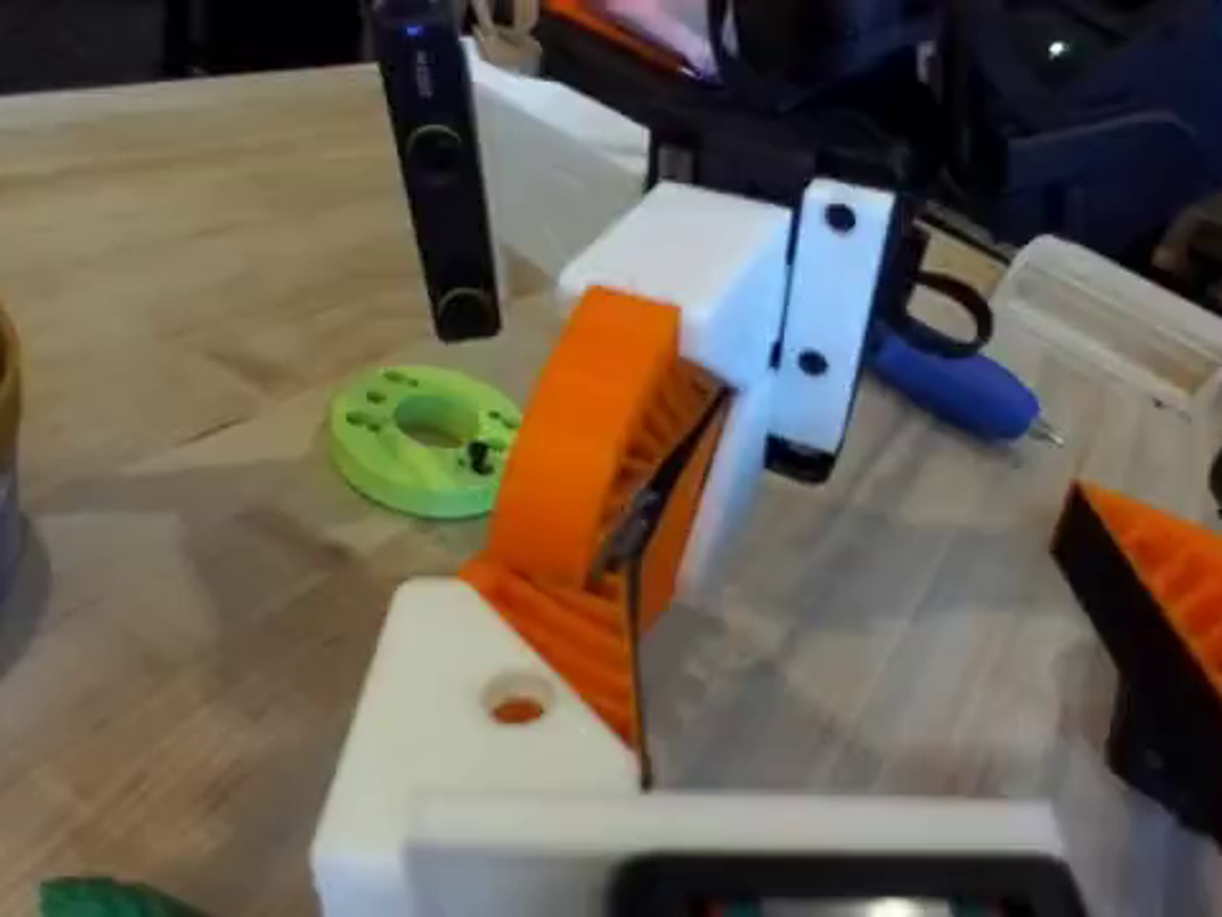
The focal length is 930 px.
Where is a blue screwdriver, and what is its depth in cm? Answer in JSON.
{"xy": [966, 390], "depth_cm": 58.9}
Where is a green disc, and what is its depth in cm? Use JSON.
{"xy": [423, 424], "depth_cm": 43.6}
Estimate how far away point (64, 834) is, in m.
0.259
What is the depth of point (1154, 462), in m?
0.668
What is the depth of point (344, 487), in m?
0.398
